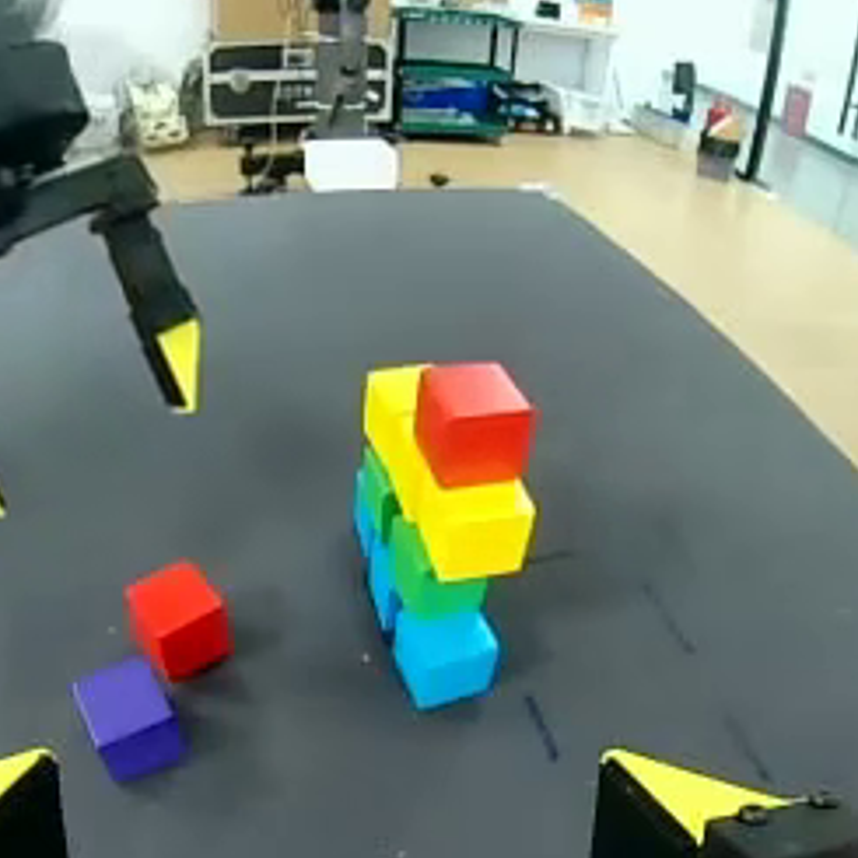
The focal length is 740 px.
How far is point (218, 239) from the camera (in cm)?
61.5
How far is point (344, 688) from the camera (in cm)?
28.9
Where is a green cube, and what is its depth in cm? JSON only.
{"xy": [421, 590], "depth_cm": 26.5}
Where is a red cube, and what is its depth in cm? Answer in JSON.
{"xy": [180, 618], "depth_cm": 27.4}
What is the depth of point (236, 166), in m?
3.108
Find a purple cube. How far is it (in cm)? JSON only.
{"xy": [127, 712], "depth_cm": 24.1}
